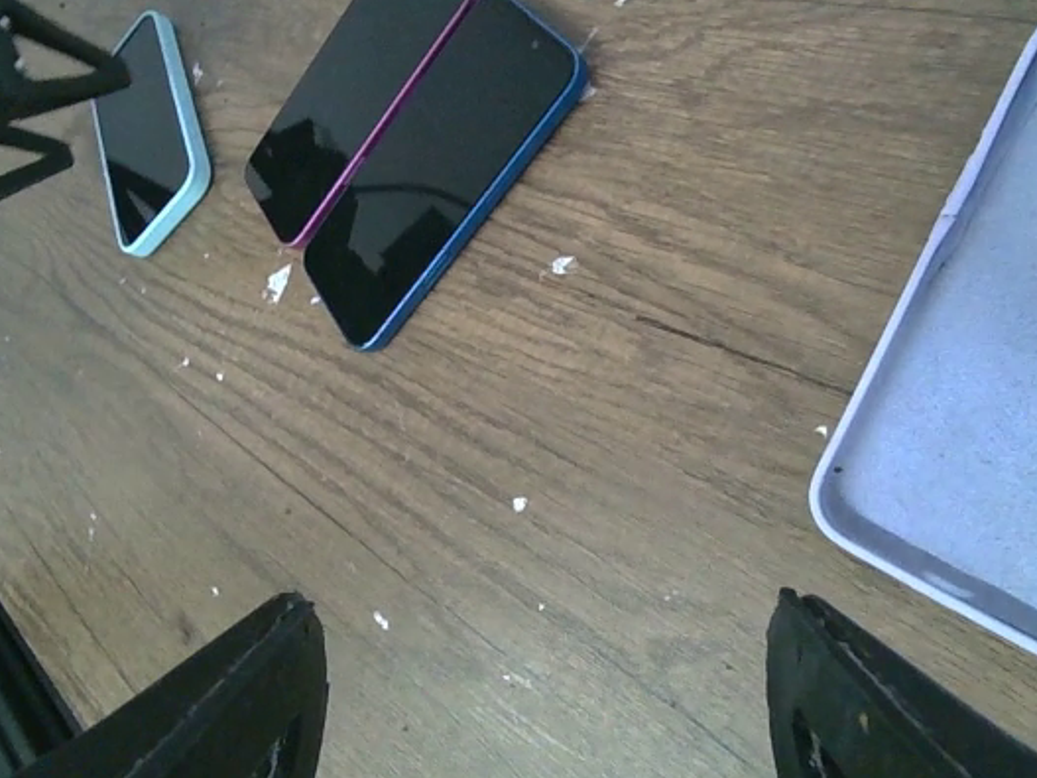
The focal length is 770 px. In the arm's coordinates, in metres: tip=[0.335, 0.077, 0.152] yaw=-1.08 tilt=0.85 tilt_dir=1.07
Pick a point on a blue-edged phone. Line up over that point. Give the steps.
Blue-edged phone: pixel (152, 146)
Where the gripper would land: (815, 596)
Error right in the image ≈ -0.342 m
Error up in the image ≈ 0.234 m
Image right, in the arm's axes = (cos(yaw), sin(yaw)) = (cos(-1.08), sin(-1.08)) = (0.471, -0.882)
Image up, in the arm's axes = (-sin(yaw), cos(yaw)) = (0.882, 0.471)
Move = error right × image right + error up × image up = -0.342 × (0.471, -0.882) + 0.234 × (0.882, 0.471) = (0.045, 0.412) m
New position = tip + move = (0.335, 0.077) + (0.045, 0.412) = (0.380, 0.489) m
Distance to move = √(0.045² + 0.412²) = 0.414 m
Lined up to begin with (within 0.02 m)? 0.414 ≥ 0.02, so no
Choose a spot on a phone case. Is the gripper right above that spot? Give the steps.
Phone case: pixel (195, 186)
Where the gripper would land: (815, 596)
Error right in the image ≈ -0.303 m
Error up in the image ≈ 0.201 m
Image right, in the arm's axes = (cos(yaw), sin(yaw)) = (cos(-1.08), sin(-1.08)) = (0.471, -0.882)
Image up, in the arm's axes = (-sin(yaw), cos(yaw)) = (0.882, 0.471)
Move = error right × image right + error up × image up = -0.303 × (0.471, -0.882) + 0.201 × (0.882, 0.471) = (0.035, 0.362) m
New position = tip + move = (0.335, 0.077) + (0.035, 0.362) = (0.370, 0.439) m
Distance to move = √(0.035² + 0.362²) = 0.364 m
Lined up (within 0.02 m)? 0.364 ≥ 0.02, so no
